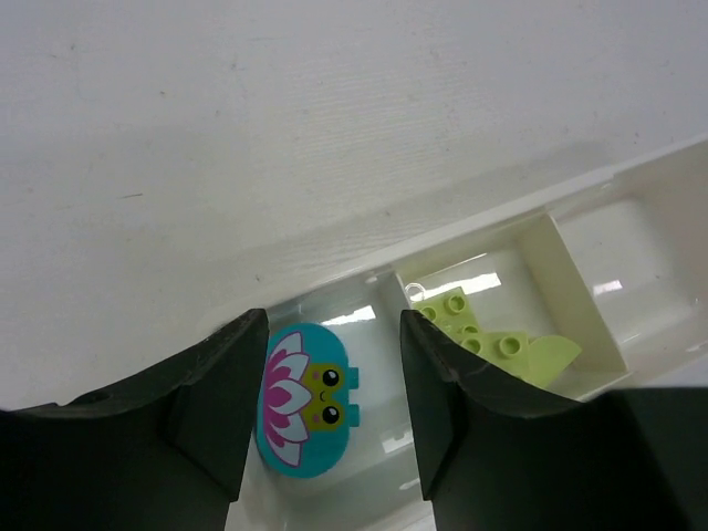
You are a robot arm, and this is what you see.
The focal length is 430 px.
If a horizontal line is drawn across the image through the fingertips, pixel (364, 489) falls below it.
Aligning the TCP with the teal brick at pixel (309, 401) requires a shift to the left.
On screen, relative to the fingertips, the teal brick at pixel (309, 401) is lower.
